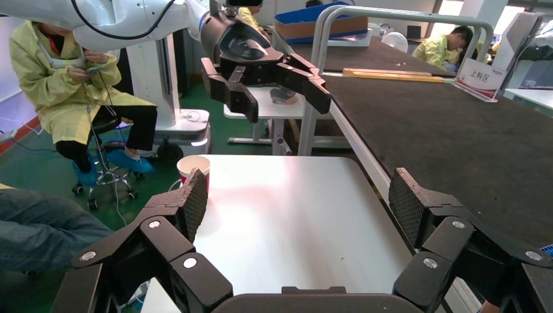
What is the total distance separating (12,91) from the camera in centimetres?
224.1

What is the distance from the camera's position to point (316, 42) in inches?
40.15

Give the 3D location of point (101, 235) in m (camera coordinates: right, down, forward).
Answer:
(-0.827, 0.354, 1.317)

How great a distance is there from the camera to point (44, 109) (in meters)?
1.46

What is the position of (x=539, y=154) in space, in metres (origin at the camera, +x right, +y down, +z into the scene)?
(0.588, -0.010, 0.634)

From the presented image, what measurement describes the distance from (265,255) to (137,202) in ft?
4.78

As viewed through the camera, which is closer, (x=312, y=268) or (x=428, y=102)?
(x=312, y=268)

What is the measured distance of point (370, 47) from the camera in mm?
1627

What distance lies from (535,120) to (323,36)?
687mm

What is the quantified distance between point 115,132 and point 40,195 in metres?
0.71

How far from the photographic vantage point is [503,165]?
0.59 meters

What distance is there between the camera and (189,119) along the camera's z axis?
7.377ft

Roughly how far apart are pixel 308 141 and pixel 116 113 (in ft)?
3.86

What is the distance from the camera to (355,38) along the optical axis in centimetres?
162.3

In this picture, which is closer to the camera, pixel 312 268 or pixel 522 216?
pixel 522 216

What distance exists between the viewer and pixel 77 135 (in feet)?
4.62

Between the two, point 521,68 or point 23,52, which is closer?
point 23,52

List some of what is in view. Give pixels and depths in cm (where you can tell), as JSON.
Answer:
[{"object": "paper cup", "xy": [194, 164]}, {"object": "seated person", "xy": [58, 91], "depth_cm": 136.7}, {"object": "white table", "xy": [294, 222], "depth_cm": 72.2}]
